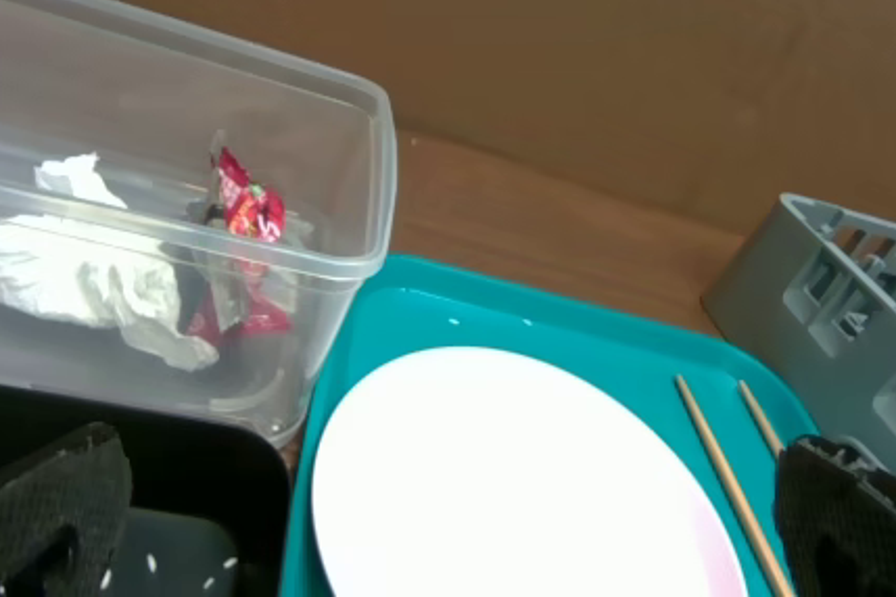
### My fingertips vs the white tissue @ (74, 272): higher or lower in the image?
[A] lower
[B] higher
[A] lower

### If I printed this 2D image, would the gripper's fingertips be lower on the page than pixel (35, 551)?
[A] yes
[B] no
[B] no

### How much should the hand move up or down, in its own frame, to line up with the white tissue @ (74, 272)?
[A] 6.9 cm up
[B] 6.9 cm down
[B] 6.9 cm down

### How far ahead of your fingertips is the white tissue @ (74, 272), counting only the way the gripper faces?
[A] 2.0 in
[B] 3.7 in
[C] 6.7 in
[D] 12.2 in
[C] 6.7 in

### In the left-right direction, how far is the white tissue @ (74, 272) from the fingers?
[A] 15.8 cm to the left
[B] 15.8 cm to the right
[A] 15.8 cm to the left

